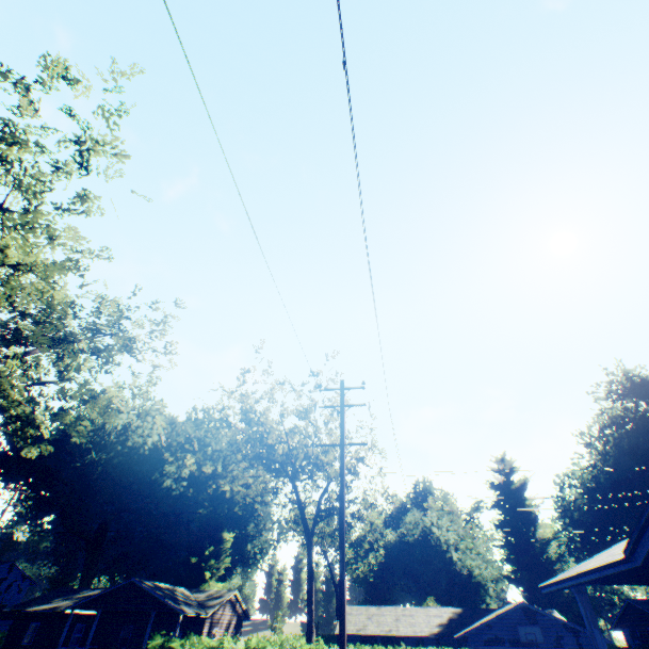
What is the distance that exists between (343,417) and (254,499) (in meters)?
53.6

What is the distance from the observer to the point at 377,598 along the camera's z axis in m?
62.1

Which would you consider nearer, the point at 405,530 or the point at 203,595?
the point at 203,595

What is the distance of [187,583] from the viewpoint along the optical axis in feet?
166

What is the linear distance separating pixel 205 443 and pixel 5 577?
1225 inches

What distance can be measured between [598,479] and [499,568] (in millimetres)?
29087

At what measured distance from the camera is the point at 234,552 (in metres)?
66.1

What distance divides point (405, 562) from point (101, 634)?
45810 millimetres

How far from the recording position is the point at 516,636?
25.9 m

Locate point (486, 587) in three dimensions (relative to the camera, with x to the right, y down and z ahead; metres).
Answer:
(24.25, 39.46, 50.02)

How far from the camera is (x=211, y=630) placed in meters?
32.3

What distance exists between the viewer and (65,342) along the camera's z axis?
1699 cm

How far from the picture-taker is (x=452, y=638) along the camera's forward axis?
29939mm

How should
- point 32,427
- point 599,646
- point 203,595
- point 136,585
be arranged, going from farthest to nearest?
point 203,595 > point 136,585 > point 32,427 > point 599,646

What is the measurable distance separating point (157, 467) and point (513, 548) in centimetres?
5176

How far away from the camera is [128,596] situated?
2963 centimetres

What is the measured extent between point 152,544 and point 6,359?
52139mm

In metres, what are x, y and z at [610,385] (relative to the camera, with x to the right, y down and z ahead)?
(41.13, 8.85, 48.21)

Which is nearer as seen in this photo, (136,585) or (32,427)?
(32,427)

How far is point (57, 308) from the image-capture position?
1695 centimetres

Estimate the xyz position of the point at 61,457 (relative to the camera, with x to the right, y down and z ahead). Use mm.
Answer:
(-40950, 20882, 53604)

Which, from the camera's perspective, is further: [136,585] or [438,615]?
[438,615]

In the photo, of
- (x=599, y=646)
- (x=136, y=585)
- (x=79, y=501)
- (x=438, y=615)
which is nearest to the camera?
(x=599, y=646)
